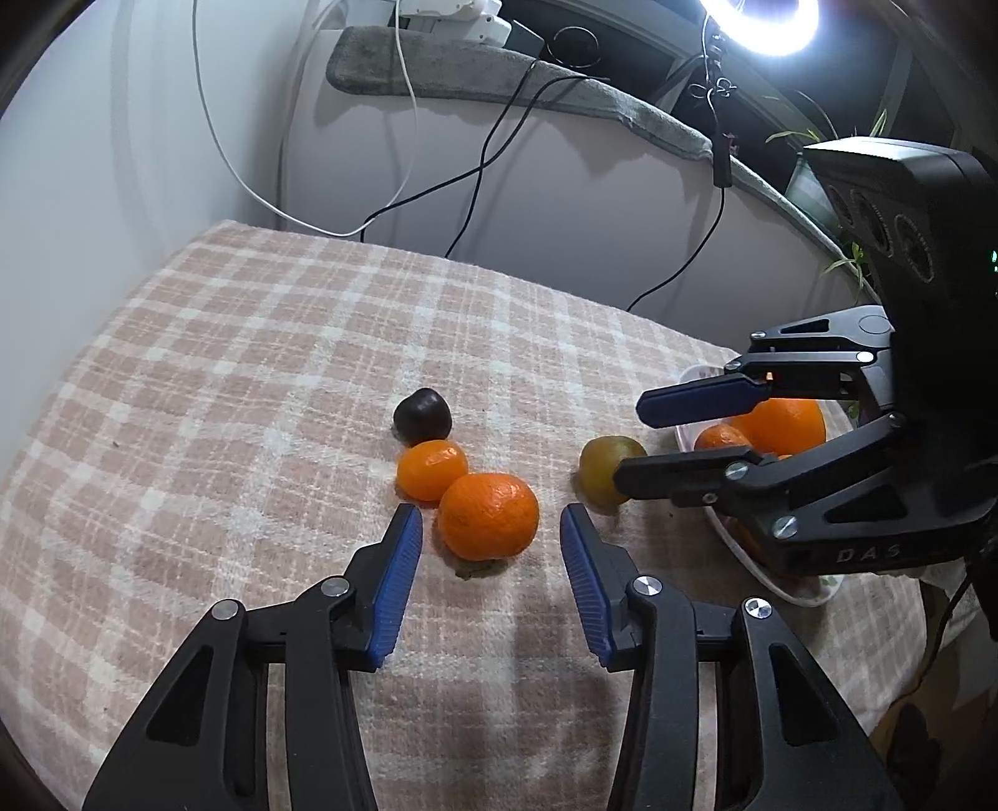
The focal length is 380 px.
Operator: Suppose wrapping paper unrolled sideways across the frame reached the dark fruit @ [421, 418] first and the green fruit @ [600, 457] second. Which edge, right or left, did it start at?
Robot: left
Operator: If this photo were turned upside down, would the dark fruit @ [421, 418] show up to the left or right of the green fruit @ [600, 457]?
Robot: right
